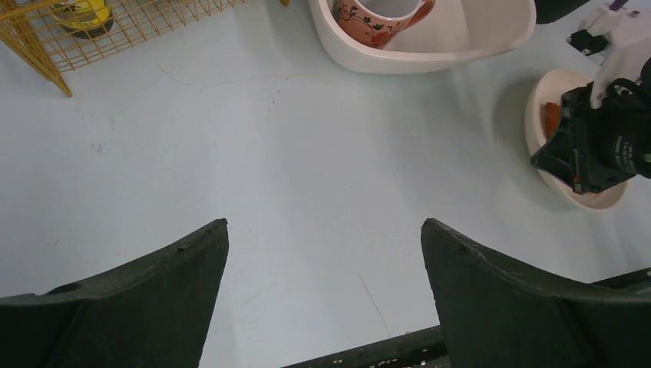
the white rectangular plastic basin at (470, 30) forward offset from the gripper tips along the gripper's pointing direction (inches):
14.9
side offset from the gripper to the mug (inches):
right: 1.7
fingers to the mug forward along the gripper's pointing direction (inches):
9.1
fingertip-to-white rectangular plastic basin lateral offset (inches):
right: 8.0
